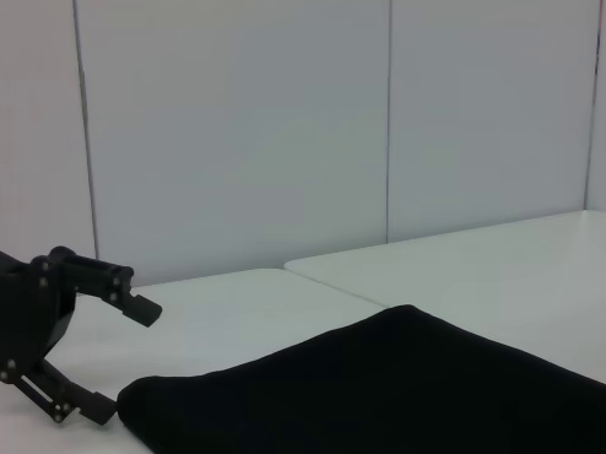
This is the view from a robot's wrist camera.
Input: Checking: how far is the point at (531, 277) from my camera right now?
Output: Close to 32 inches.
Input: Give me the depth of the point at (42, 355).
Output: It's about 18 inches away.
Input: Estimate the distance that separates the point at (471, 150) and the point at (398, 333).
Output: approx 19 inches
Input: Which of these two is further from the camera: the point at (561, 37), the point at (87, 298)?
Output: The point at (561, 37) lies farther out.
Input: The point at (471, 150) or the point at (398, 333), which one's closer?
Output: That's the point at (398, 333).
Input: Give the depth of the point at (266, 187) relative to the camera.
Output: 35 inches.
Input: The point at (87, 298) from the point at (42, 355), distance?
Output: That's roughly 12 inches.
